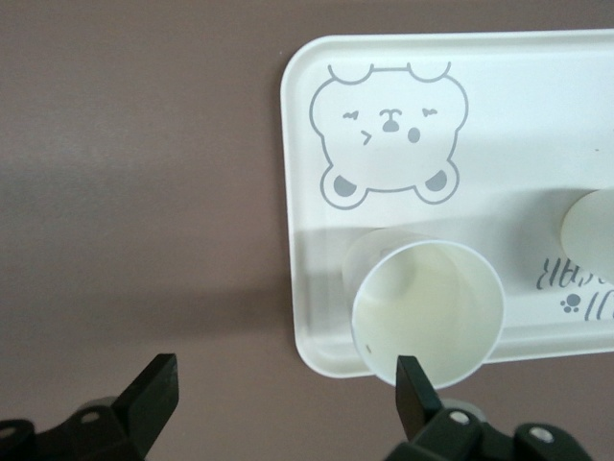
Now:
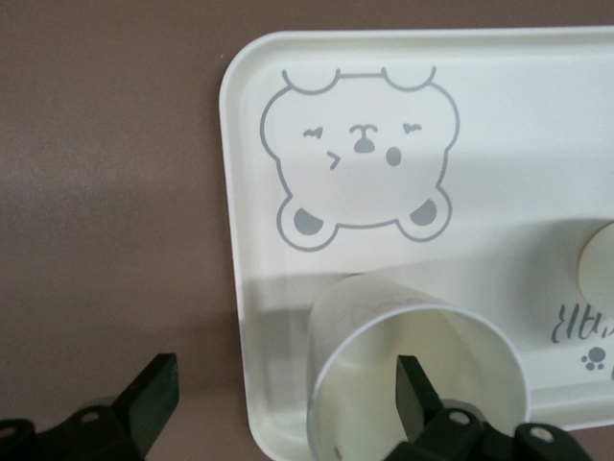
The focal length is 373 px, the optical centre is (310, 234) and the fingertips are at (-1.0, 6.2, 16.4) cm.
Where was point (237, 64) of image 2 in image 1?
[295, 61]
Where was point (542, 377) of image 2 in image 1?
[527, 317]
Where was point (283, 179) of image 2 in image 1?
[326, 152]
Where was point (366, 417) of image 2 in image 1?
[387, 336]
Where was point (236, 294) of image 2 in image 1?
[289, 241]
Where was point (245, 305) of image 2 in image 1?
[294, 251]
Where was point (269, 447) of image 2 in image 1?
[311, 361]
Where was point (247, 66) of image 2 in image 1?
[301, 62]
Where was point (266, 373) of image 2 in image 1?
[308, 304]
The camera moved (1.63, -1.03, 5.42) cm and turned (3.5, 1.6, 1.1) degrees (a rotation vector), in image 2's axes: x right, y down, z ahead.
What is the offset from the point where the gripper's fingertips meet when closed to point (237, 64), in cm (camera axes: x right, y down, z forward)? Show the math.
Same point in image 1: (295, 61)
Lens distortion: small
With the camera's turn undone = (295, 61) rotated by (-3.5, -1.6, -1.1) degrees = (282, 88)
Parallax in x = 282 - 237 = 45 px
Pixels from centre = 282 - 310 = -28 px
Depth = (focal length * move right - pixels from centre * move ahead) / parallax = (373 * 1.63 - (-28) * 5.42) / 45 = (607.99 - (-151.76)) / 45 = 759.75 / 45 = 16.9 cm
Right of the camera = (x - centre x) * depth / focal length = (237 - 310) * 16.9 / 373 = -3.3 cm
Down from the camera = (y - centre y) * depth / focal length = (64 - 234) * 16.9 / 373 = -7.7 cm
From the fingertips = (right, down, depth) - fingertips = (-3.3, -7.7, 16.9) - (-1.0, 6.2, 16.4) = (-2.3, -13.9, 0.5) cm
Between the fingers? no
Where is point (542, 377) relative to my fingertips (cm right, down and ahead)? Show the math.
Same point in image 1: (527, 317)
Lens distortion: small
With the camera's turn undone = (527, 317) rotated by (-3.5, -1.6, -1.1) degrees = (518, 336)
Parallax in y = 336 - 377 = -41 px
Pixels from centre = 336 - 234 = 102 px
Depth = (focal length * move down - pixels from centre * move ahead) / parallax = (373 * (-1.03) - 102 * 5.42) / (-41) = (-384.19 - 552.84) / (-41) = -937.03 / (-41) = 22.9 cm
Right of the camera: about 14.4 cm
Down from the camera: about 8.9 cm
From the fingertips = (right, down, depth) - fingertips = (14.4, 8.9, 22.9) - (-1.0, 6.2, 16.4) = (15.4, 2.7, 6.5) cm
Between the fingers? no
